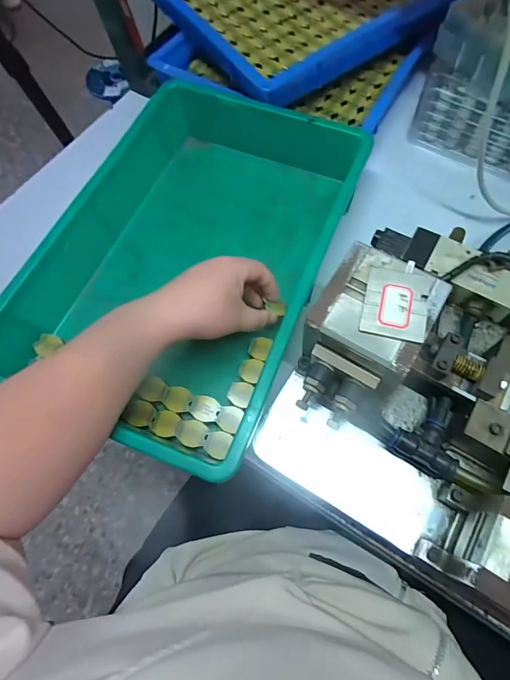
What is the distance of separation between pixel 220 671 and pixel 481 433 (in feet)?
0.781

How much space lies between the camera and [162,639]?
204mm

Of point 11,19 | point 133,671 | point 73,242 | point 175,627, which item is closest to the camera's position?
point 133,671

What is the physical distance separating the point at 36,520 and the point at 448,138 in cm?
65.0

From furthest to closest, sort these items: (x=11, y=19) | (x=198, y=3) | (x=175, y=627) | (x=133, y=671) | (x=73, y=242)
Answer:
(x=11, y=19) > (x=198, y=3) > (x=73, y=242) > (x=175, y=627) > (x=133, y=671)

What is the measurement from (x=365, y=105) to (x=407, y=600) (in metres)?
0.632

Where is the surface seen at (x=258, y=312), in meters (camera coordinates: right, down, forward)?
(0.008, -0.028, 0.385)

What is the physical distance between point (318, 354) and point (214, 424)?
0.457 ft

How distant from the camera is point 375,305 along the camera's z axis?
0.290 m

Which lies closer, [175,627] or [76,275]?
[175,627]

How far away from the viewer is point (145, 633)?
20.8 cm

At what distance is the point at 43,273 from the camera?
0.429 metres

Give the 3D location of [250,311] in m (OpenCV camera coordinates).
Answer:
(-0.001, -0.028, 0.372)

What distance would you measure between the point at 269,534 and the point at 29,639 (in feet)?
0.847

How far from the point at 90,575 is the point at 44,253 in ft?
3.160

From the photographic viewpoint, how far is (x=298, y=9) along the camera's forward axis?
55.9 cm

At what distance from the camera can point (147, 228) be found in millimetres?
496

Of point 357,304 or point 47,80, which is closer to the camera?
point 357,304

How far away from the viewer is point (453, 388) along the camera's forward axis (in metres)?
0.304

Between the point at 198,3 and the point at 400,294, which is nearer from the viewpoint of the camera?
the point at 400,294

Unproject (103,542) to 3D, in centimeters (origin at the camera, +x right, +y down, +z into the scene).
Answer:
(-39.7, 54.6, 106.8)

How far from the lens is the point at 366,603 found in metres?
0.263

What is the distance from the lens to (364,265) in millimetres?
310
